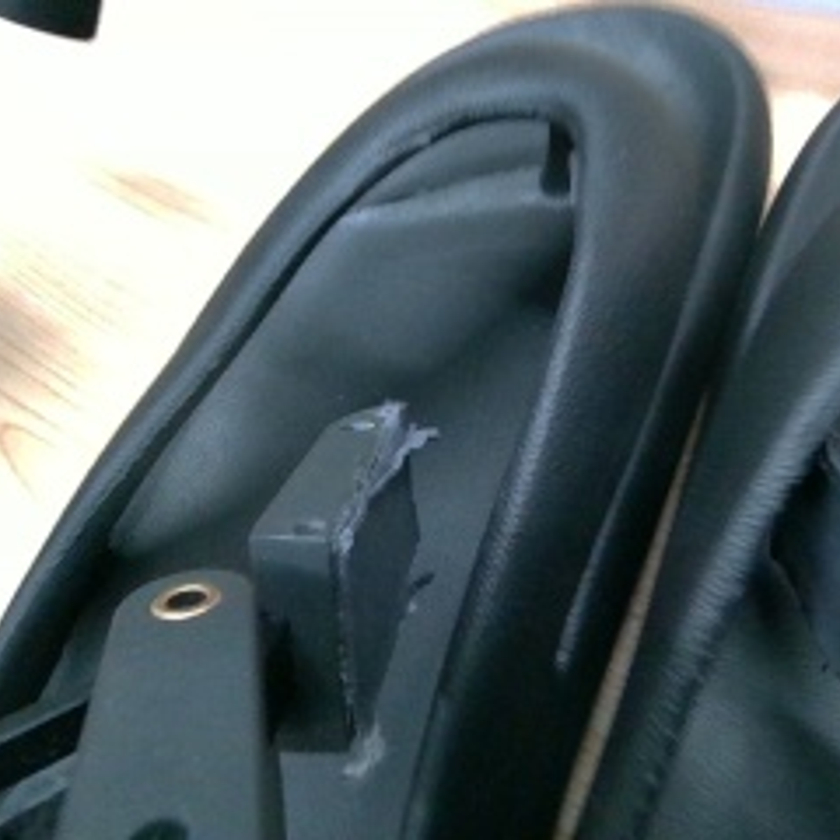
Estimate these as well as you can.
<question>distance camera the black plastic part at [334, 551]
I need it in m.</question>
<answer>0.087</answer>
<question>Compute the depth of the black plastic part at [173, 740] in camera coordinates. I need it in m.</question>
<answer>0.067</answer>
